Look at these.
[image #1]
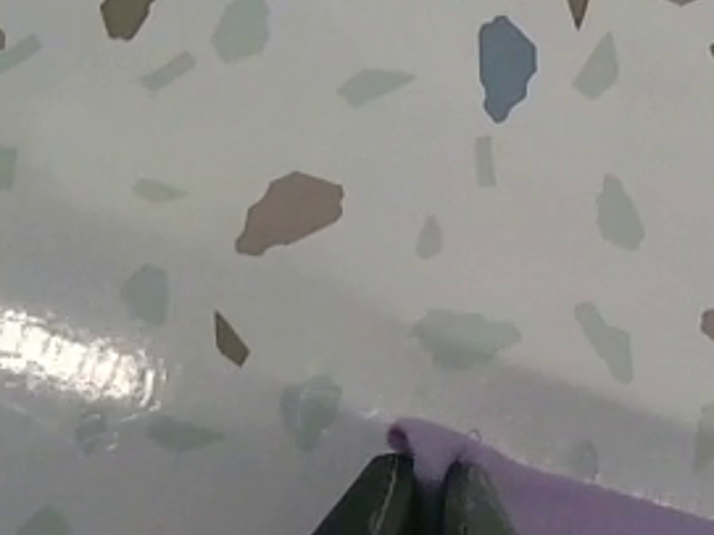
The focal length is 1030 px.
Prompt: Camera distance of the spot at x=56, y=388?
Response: 0.193 m

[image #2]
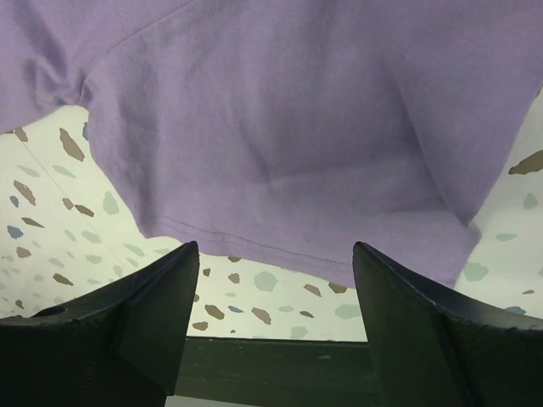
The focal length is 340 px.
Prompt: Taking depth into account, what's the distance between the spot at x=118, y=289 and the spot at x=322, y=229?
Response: 0.115 m

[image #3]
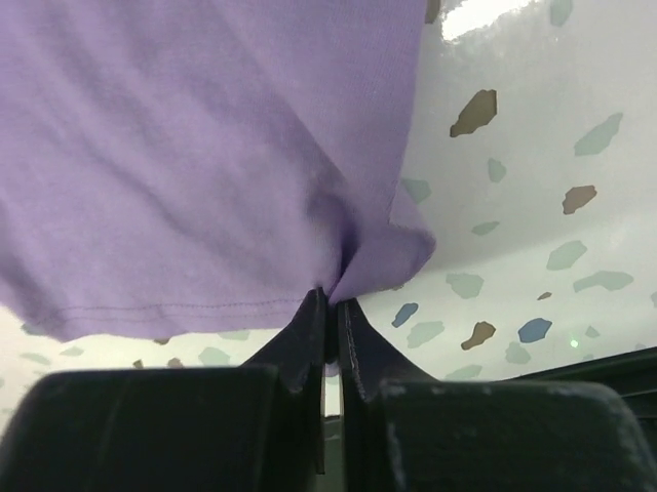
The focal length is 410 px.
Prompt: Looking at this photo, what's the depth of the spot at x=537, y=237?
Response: 0.134 m

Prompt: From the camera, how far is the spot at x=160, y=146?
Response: 0.121 m

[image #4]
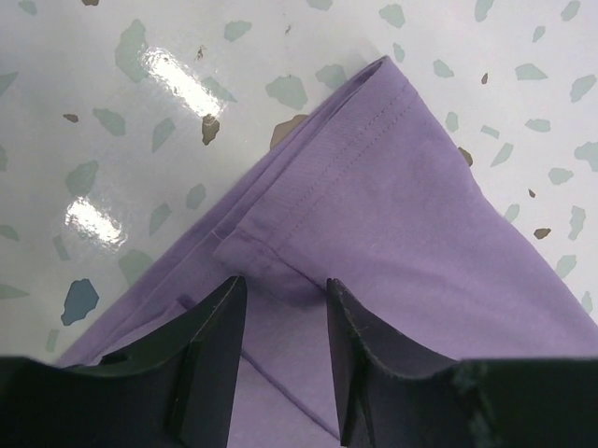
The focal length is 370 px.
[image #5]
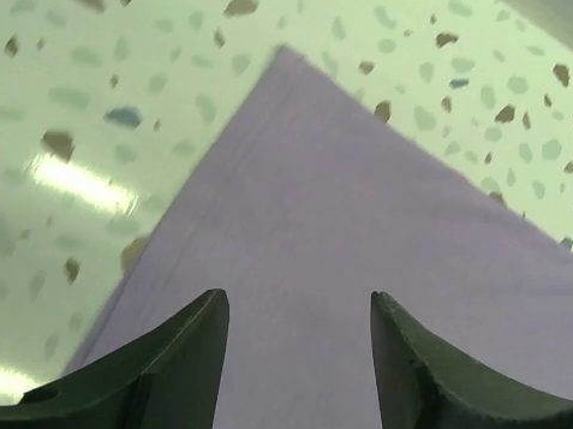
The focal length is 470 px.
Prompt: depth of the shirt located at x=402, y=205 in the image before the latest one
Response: 0.173 m

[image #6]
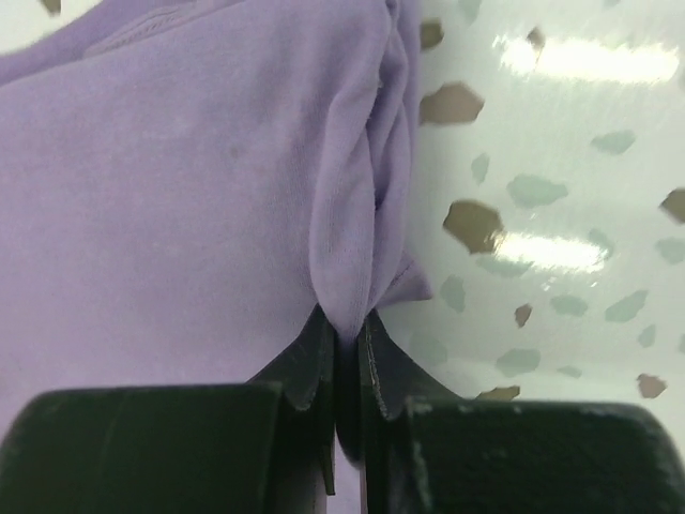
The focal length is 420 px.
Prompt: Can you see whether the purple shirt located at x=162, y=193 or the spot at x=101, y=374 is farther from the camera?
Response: The spot at x=101, y=374

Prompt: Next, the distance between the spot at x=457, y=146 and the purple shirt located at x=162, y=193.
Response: 0.099 m

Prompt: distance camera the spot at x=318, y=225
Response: 0.129 m

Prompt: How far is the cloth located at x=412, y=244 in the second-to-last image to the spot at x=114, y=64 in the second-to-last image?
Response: 0.221 m

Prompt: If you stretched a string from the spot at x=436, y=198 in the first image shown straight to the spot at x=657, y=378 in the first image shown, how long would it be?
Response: 0.058 m

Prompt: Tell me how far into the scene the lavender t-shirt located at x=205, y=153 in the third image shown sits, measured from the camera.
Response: 0.122 m

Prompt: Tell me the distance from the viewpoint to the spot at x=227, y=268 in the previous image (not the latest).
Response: 0.290 m

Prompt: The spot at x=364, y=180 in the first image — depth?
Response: 0.204 m

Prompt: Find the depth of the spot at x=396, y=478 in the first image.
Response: 0.134 m

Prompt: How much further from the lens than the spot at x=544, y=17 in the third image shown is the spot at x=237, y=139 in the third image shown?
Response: 0.025 m

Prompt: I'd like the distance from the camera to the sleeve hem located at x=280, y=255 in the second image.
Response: 0.203 m

